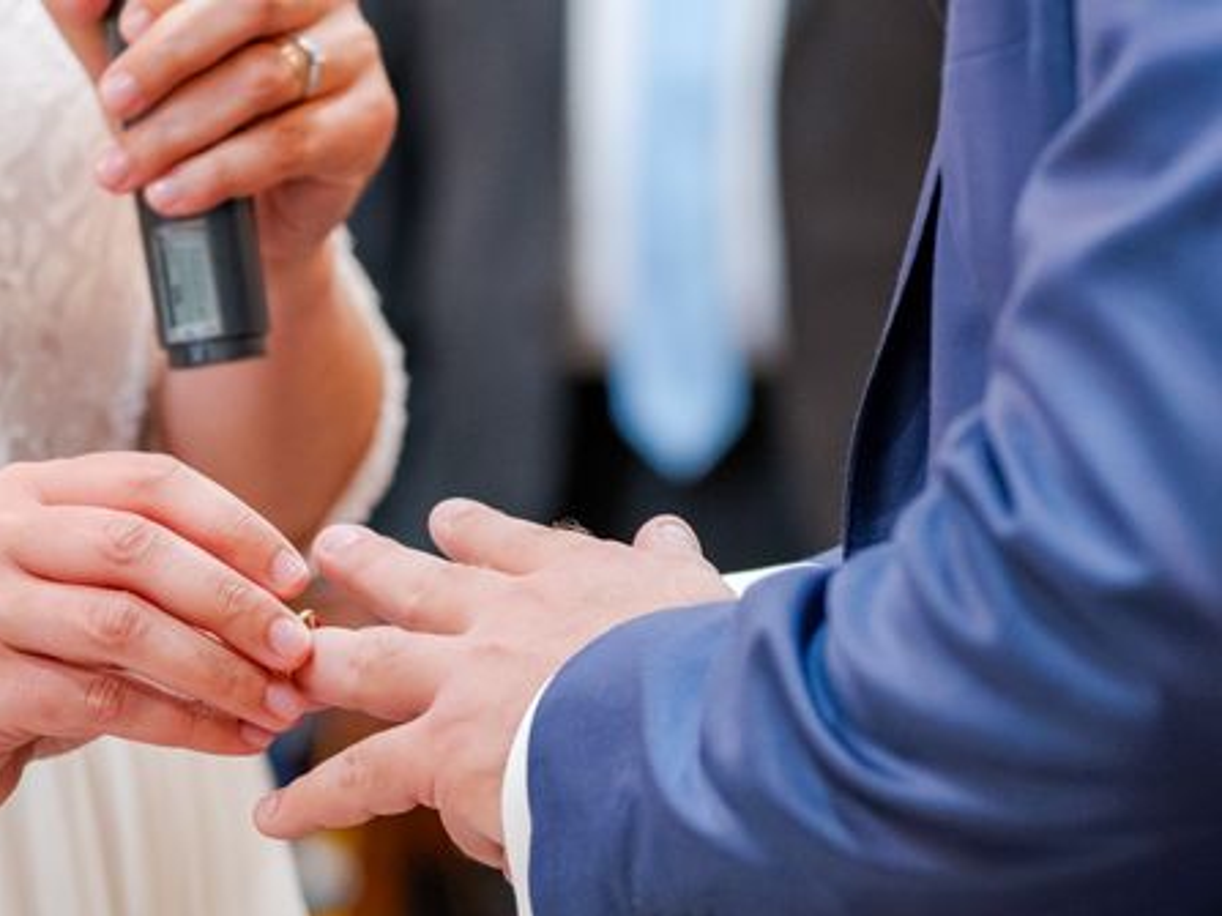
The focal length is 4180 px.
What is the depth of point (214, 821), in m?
1.643
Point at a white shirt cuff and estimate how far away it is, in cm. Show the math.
Pixel: (523, 775)
Endpoints: (507, 876), (791, 561)
Size in pixels = √((791 - 507)² + (876 - 561)²) = 424 px
Actual size ≈ 12.5 cm
Distance = focal length · actual size / size in pixels = 4180 · 12.5 / 424 = 123.2 cm
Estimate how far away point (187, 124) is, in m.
1.471
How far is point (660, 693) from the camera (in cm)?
119.8
